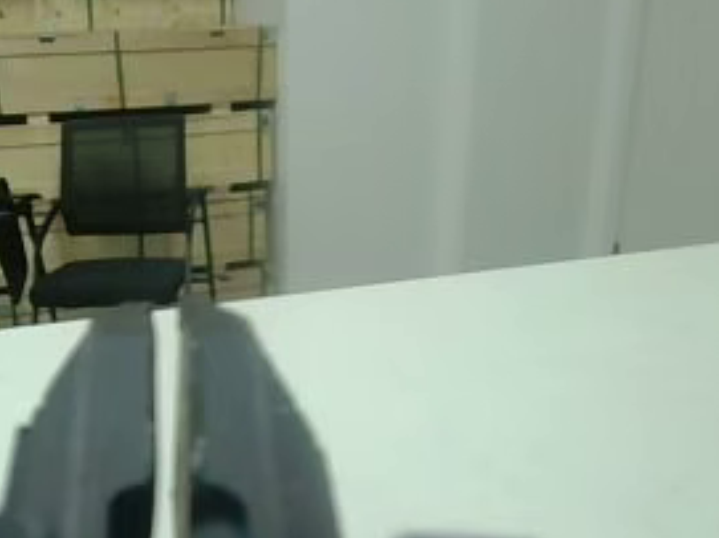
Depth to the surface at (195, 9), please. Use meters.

2.86 metres

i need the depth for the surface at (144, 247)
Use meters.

2.68 metres

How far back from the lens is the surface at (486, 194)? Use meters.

2.94 metres

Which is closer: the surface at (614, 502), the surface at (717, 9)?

the surface at (614, 502)

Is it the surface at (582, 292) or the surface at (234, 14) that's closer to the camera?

the surface at (582, 292)

